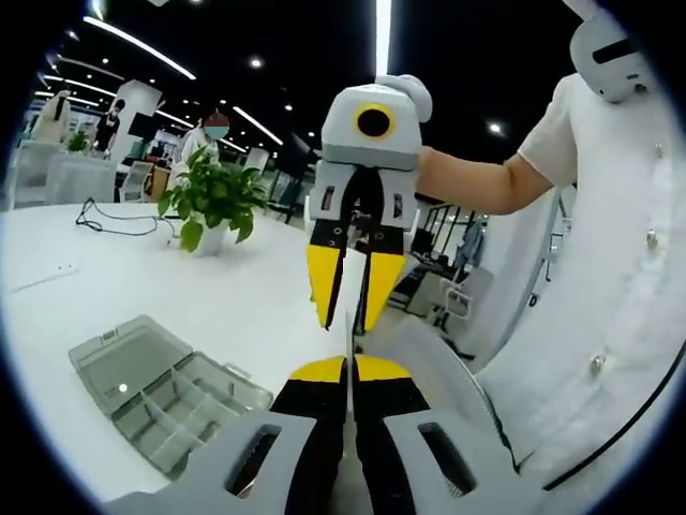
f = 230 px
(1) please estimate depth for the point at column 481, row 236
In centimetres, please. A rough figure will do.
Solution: 261 cm
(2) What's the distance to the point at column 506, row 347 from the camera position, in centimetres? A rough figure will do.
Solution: 18 cm
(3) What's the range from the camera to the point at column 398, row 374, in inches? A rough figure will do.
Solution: 3 in
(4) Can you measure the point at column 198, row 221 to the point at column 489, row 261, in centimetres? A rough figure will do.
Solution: 271 cm
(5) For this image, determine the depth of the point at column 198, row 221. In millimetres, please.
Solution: 530 mm
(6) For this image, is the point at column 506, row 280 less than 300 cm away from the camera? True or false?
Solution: True
